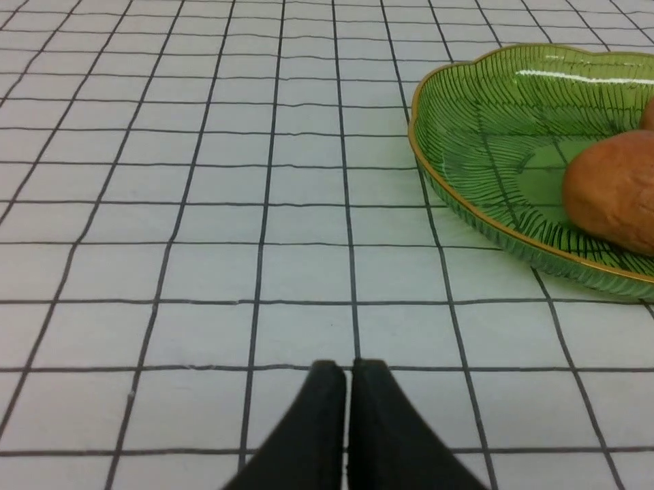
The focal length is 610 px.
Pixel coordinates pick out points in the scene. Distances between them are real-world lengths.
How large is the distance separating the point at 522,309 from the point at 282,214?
137mm

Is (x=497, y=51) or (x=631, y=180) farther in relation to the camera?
(x=497, y=51)

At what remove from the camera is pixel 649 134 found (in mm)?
308

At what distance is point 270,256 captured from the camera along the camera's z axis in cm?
31.6

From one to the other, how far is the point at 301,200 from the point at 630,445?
0.204 metres

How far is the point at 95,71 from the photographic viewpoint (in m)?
0.464

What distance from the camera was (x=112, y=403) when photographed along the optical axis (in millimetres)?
246

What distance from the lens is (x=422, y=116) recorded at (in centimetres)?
37.0

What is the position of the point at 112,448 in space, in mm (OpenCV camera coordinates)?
(-80, 76, 232)

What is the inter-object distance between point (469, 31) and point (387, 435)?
1.786 ft

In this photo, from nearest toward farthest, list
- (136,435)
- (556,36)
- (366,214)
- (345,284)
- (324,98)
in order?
(136,435), (345,284), (366,214), (324,98), (556,36)

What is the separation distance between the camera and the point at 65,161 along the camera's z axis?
1.227 ft

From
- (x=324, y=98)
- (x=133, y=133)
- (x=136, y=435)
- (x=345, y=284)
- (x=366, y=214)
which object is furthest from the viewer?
(x=324, y=98)

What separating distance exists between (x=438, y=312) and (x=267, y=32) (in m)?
0.345

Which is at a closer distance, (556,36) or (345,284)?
(345,284)

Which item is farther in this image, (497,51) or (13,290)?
(497,51)

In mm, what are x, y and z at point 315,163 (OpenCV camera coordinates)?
(-7, -51, 383)

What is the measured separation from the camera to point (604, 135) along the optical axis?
418mm

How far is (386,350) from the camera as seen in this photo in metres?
0.272

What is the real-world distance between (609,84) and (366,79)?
6.85 inches

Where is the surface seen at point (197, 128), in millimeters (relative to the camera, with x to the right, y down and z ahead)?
(-86, -77, 409)

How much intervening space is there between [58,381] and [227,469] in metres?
0.082

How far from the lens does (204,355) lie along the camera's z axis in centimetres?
26.6
